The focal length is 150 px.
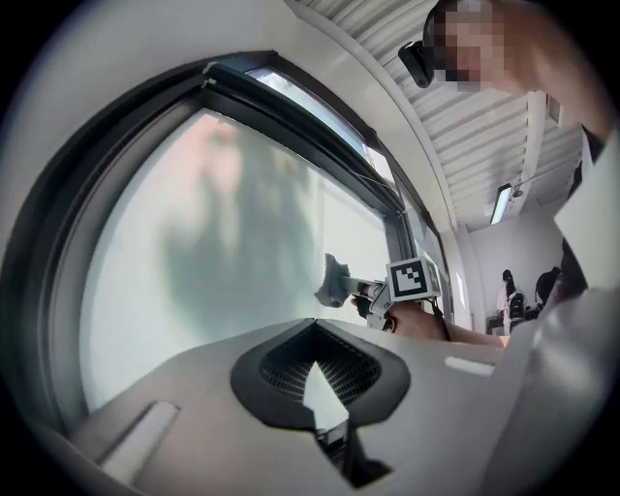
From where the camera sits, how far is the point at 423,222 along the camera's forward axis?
173.9 cm

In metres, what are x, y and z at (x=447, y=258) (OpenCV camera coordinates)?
(2.373, 0.207, 2.020)

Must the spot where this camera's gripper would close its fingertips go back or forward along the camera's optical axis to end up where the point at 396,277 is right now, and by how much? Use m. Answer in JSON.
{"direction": "forward", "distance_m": 0.107}

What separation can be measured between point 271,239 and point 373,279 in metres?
0.362

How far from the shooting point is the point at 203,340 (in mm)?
161

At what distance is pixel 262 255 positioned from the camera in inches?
10.16

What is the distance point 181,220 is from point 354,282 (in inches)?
13.23

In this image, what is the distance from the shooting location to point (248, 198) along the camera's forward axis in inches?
10.66

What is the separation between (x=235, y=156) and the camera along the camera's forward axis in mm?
274

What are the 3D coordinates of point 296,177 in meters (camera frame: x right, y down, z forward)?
(-0.040, -0.186, 0.373)

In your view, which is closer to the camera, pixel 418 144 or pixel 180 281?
pixel 180 281

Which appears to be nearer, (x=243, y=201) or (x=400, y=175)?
(x=243, y=201)

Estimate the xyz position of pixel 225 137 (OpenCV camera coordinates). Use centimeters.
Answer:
(-20.4, -25.8, 26.8)

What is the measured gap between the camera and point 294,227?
12.73 inches

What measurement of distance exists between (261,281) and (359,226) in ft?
1.272

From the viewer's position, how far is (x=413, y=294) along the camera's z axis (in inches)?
7.72

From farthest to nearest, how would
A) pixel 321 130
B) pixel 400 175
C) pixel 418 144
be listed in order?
pixel 400 175 > pixel 418 144 > pixel 321 130

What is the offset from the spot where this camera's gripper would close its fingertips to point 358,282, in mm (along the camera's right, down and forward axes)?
(88, 20, 175)

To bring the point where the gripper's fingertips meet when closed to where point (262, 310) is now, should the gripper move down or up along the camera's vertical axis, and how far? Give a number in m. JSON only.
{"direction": "down", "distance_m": 0.056}

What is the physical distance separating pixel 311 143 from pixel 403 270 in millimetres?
365

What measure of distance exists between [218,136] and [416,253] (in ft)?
2.610

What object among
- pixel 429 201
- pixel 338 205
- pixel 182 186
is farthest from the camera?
pixel 429 201

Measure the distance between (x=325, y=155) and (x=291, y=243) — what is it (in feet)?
0.872

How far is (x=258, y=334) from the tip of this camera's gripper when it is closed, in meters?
0.052

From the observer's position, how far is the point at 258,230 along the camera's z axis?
0.267 m

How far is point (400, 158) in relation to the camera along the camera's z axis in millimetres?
1179
